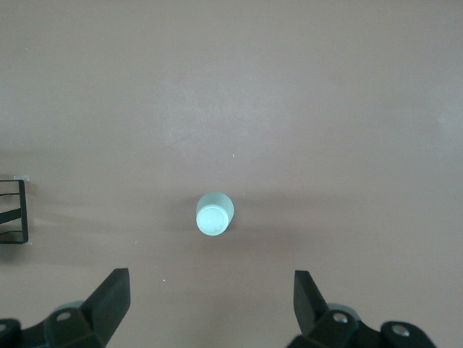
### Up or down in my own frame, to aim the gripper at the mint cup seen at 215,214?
down

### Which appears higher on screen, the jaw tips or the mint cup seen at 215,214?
the mint cup seen at 215,214

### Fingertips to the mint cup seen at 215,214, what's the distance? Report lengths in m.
0.323 m

